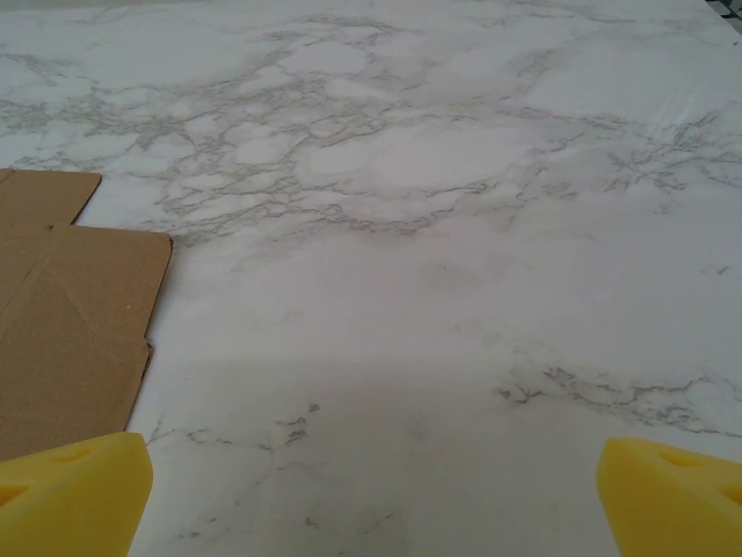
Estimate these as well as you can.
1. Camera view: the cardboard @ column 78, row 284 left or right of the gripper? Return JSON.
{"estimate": "left"}
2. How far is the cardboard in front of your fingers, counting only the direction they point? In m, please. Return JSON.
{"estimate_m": 0.104}
